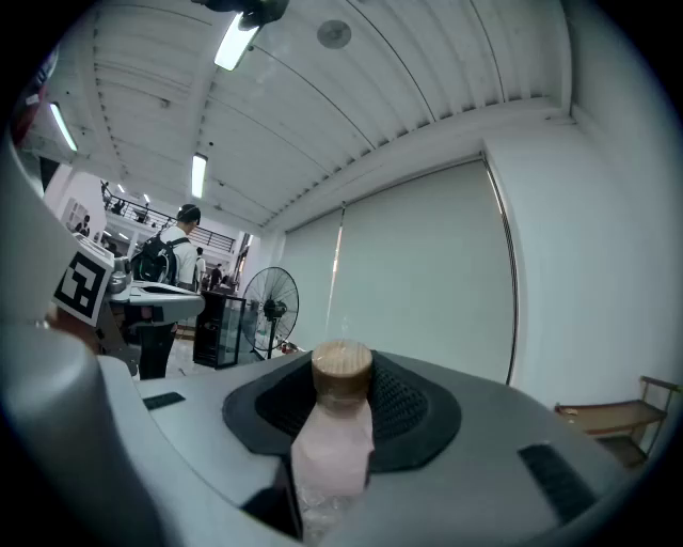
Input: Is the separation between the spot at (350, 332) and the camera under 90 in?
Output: Yes
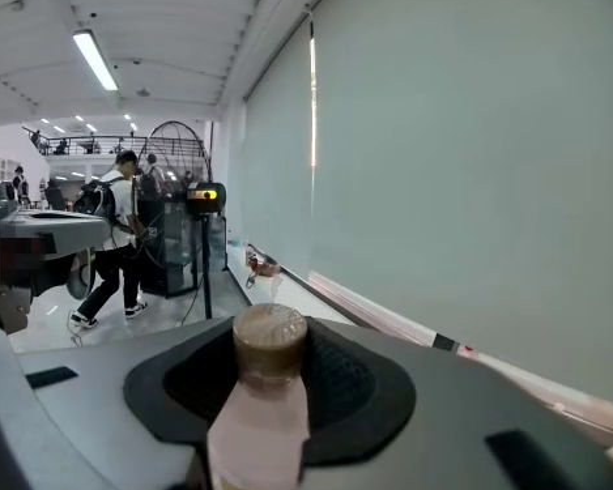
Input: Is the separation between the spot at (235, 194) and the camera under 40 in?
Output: No
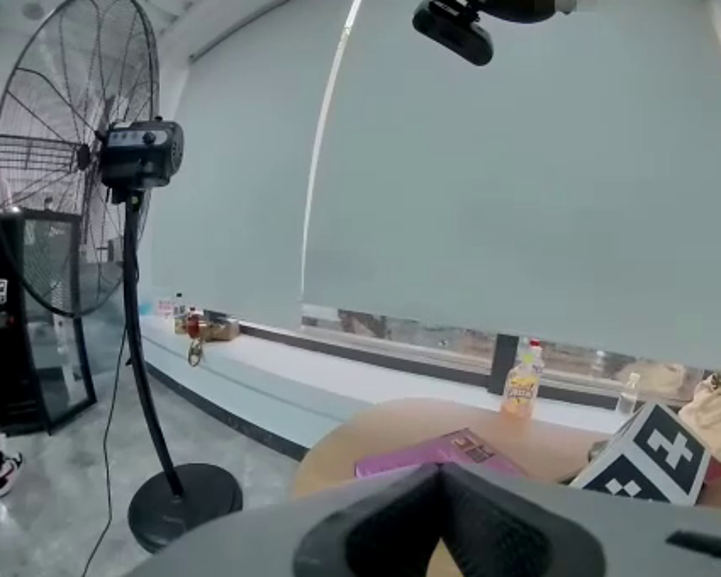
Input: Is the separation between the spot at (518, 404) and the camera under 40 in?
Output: Yes
